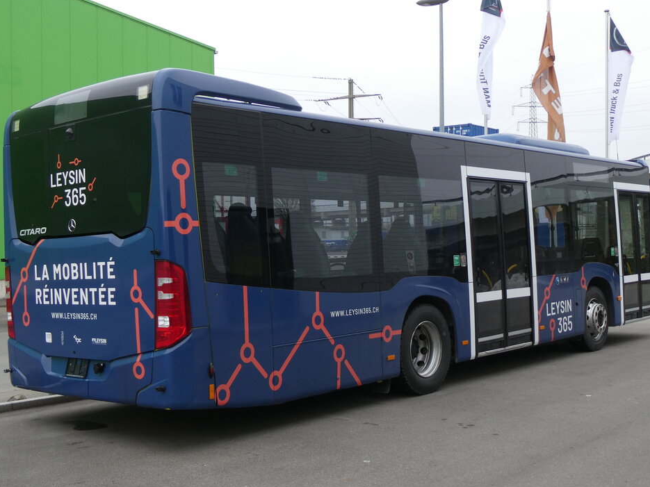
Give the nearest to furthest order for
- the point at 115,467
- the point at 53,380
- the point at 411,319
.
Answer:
the point at 115,467, the point at 53,380, the point at 411,319

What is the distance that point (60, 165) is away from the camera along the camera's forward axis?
6883 mm

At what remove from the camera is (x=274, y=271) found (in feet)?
22.2

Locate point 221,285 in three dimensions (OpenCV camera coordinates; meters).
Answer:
(-0.86, 0.35, 6.28)

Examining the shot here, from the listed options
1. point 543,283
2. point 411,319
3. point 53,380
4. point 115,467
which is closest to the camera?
point 115,467

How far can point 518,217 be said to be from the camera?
33.8 feet

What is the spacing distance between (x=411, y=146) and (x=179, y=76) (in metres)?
3.24

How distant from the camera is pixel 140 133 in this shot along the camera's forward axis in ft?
20.3

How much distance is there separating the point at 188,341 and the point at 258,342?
765mm

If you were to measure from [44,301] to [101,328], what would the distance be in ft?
2.94

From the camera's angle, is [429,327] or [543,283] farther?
[543,283]

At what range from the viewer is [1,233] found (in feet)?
72.5

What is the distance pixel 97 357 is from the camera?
6479 mm

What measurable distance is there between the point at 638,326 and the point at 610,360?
567 cm

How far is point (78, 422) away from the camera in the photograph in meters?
7.33

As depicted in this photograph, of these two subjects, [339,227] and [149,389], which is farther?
[339,227]

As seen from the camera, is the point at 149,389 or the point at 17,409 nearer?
the point at 149,389

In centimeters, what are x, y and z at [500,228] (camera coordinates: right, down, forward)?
(229, -20, 993)

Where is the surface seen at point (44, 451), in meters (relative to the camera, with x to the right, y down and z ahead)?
(-2.34, 1.73, 6.24)

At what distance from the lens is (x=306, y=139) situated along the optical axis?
7241 mm

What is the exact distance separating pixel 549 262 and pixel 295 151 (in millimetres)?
5237

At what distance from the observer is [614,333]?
48.8ft

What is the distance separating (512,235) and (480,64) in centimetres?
1270
